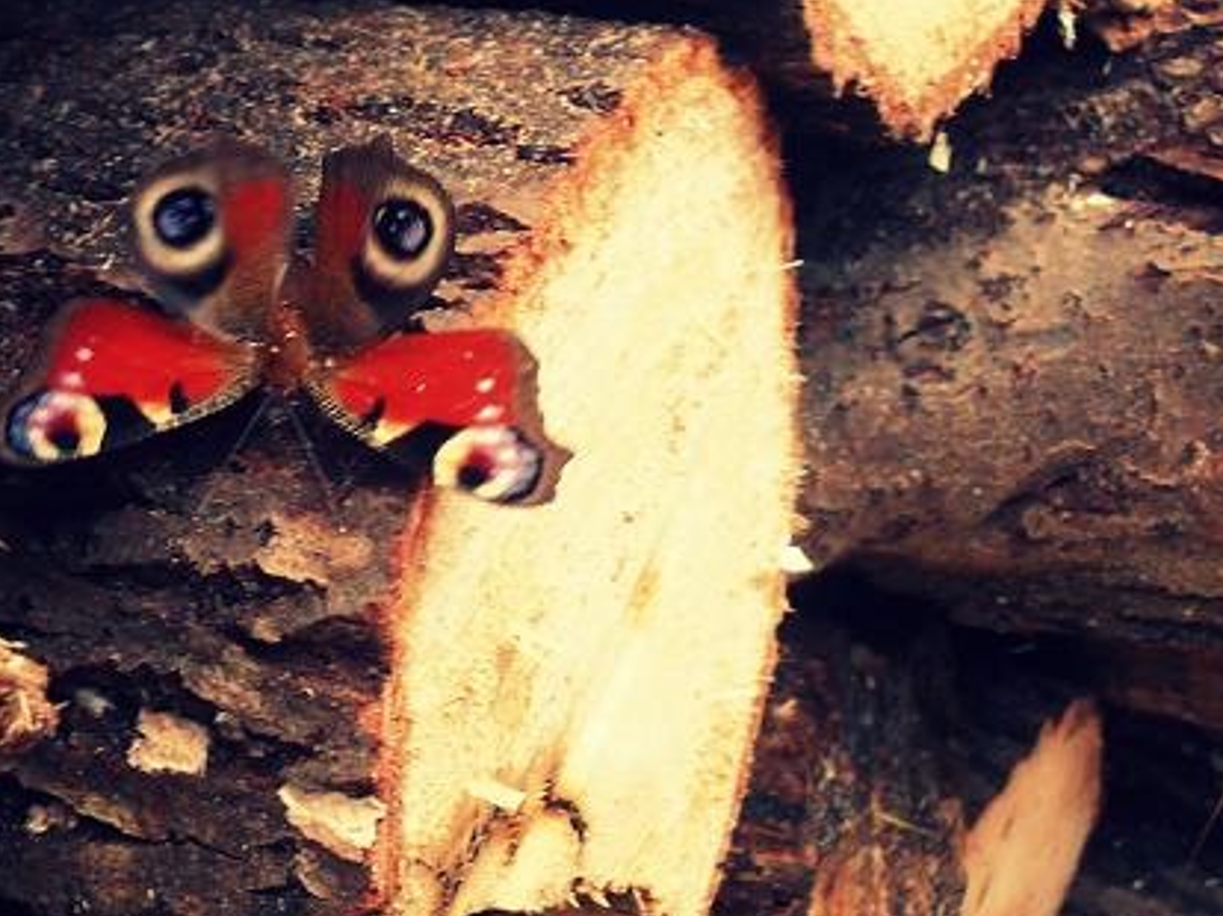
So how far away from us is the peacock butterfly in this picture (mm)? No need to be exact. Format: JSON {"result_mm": 330}
